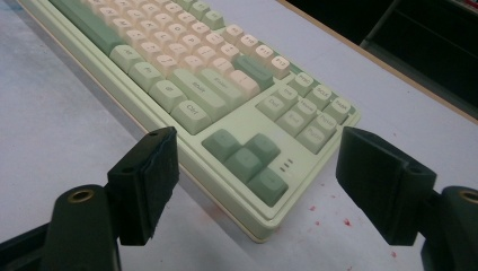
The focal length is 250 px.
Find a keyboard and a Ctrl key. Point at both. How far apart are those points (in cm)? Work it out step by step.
Keyboard: pixel (197, 78), depth ≈ 18.9 cm
Ctrl key: pixel (188, 114), depth ≈ 15.8 cm
Gap across the image ≈ 3.0 cm
Depth gap = 18.9 - 15.8 = 3.1 cm
Distance = √(gap across the image² + depth gap²) = √(3.0² + 3.1²) = 4.3 cm
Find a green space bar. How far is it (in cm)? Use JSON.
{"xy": [102, 35], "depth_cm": 18.4}
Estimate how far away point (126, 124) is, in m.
0.172
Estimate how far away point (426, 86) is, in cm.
139.9
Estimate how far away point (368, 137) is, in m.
0.086
